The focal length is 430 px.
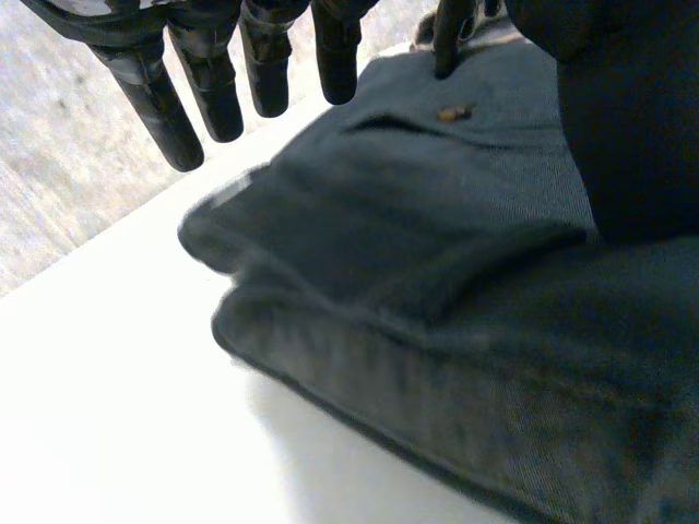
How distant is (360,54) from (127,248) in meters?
0.61

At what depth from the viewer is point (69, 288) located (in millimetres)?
409

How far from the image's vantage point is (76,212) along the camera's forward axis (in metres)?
0.55

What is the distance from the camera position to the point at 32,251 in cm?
51.8

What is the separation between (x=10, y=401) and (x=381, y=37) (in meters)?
0.85

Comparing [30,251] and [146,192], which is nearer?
[30,251]

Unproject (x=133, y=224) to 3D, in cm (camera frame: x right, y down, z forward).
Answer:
(-25.7, -4.9, 50.6)

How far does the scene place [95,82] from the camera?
54.0 centimetres

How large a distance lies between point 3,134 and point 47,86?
0.250 ft

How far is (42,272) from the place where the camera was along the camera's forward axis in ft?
1.71

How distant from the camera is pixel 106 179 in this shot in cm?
56.3

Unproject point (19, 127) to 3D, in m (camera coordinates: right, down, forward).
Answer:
(-0.386, -0.162, 0.495)

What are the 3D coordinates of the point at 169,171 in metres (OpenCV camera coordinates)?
(-0.261, -0.135, 0.617)

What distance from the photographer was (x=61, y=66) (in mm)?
515

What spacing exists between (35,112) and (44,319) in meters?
0.29

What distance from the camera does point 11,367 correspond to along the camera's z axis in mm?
312

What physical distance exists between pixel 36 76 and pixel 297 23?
0.41 meters

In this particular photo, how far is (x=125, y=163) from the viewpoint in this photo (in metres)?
0.58
